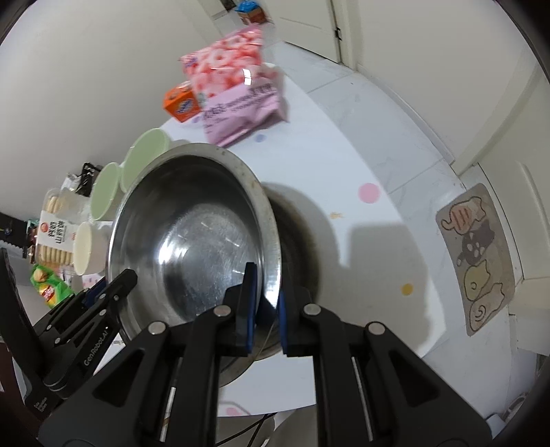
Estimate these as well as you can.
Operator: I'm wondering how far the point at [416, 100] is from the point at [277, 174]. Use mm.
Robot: 1096mm.
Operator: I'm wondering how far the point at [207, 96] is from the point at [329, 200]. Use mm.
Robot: 213mm.
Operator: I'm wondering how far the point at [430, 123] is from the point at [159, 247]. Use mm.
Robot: 1267mm.
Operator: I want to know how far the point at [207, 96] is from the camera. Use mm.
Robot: 249mm.
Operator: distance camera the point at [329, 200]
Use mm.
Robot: 236mm.
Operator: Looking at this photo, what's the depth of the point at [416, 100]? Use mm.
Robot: 783mm.
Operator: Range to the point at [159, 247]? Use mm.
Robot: 190mm.
